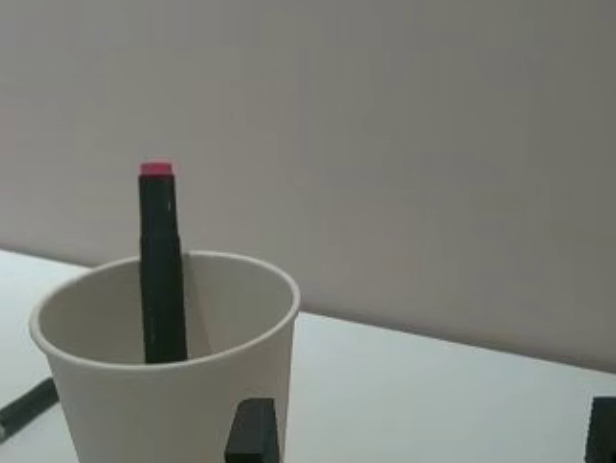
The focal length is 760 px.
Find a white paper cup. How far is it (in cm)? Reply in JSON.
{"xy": [146, 423], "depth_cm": 22.3}
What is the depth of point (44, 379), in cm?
40.3
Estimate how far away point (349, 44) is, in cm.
42.2
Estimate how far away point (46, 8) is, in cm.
48.6
